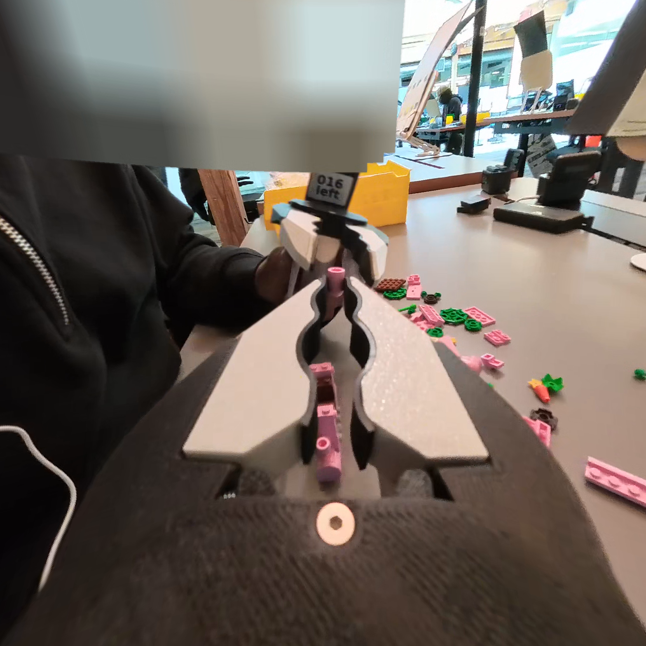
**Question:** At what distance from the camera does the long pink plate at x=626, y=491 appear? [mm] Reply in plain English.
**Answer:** The distance between the lens and the long pink plate at x=626, y=491 is 161 mm.

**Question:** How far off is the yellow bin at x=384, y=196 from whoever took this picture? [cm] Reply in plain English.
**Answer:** The camera is separated from the yellow bin at x=384, y=196 by 58.9 cm.

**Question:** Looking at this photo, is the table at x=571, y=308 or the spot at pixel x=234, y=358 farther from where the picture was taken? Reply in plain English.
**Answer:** Of the table at x=571, y=308 and the spot at pixel x=234, y=358, the one sitting further away is the table at x=571, y=308.

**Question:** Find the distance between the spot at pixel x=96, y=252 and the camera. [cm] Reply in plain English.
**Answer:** The distance from the camera to the spot at pixel x=96, y=252 is 24.0 cm.

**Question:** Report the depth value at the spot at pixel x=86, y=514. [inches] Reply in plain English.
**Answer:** The spot at pixel x=86, y=514 sits 2.3 in from the camera.

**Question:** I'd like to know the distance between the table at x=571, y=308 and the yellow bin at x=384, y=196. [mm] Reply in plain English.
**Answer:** A straight line from the table at x=571, y=308 to the yellow bin at x=384, y=196 would be 388 mm long.

